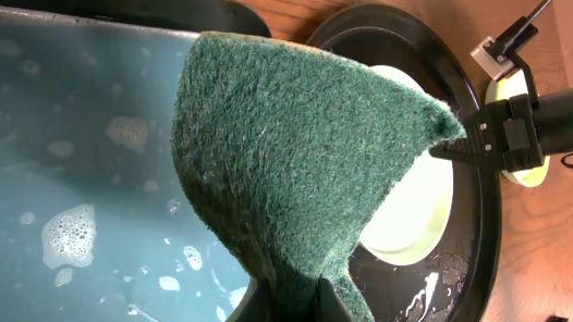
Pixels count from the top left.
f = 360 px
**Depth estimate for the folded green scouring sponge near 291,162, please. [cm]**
8 centimetres.

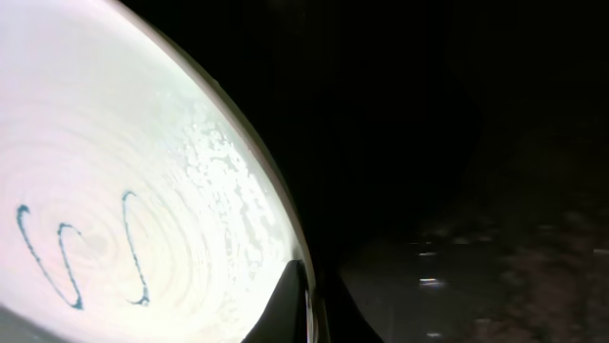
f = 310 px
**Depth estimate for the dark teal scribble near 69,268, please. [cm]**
13 centimetres.

